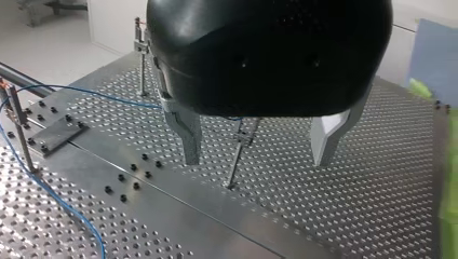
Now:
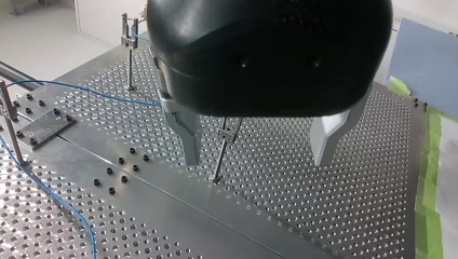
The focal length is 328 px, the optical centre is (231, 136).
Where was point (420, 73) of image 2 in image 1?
[440, 75]
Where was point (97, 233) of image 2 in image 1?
[108, 242]
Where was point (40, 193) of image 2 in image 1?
[50, 201]
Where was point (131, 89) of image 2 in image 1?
[143, 94]
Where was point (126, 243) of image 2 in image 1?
[138, 252]
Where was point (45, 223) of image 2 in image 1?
[55, 232]
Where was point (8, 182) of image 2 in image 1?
[18, 190]
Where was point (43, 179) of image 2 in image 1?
[54, 186]
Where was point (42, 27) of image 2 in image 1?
[57, 37]
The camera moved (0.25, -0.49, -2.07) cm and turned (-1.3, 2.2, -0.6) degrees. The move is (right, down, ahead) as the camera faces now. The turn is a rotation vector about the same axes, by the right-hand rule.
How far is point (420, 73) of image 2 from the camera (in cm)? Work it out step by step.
Match in image 1: (440, 75)
Lens distortion: small
With the camera's turn undone = (440, 75) rotated by (1.3, -2.2, 0.6) degrees = (424, 71)
Disparity in x = 424 - 420 = 4 px, too small to triangulate
Estimated depth ≈ 112.7 cm
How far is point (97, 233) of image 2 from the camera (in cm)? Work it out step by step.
Match in image 1: (108, 242)
Lens distortion: small
With the camera's turn undone = (108, 242) rotated by (1.3, -2.2, 0.6) degrees = (93, 234)
Disparity in x = 93 - 97 = -4 px, too small to triangulate
Estimated depth ≈ 48.1 cm
